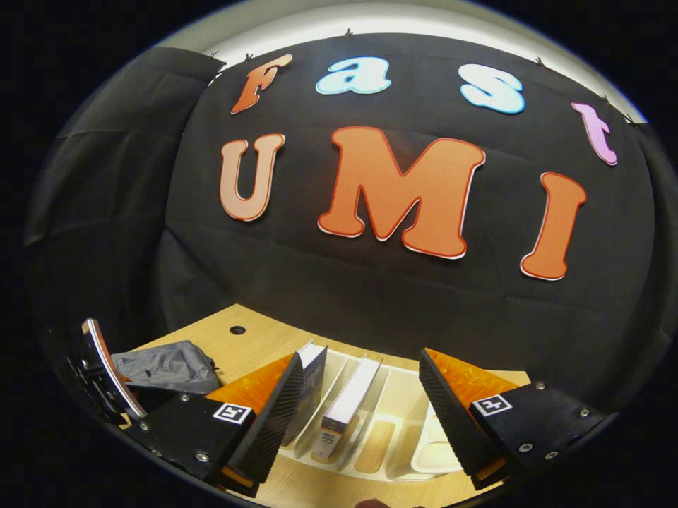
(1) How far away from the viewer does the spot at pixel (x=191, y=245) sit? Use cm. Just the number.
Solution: 82.8
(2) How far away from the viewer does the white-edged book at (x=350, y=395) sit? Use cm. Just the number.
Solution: 21.1
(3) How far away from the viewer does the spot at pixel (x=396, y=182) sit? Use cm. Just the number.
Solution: 45.7
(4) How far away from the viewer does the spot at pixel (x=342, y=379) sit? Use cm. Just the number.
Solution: 36.0
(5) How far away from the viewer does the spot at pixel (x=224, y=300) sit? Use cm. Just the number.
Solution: 83.4
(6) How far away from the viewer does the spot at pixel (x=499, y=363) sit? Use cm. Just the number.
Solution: 46.7
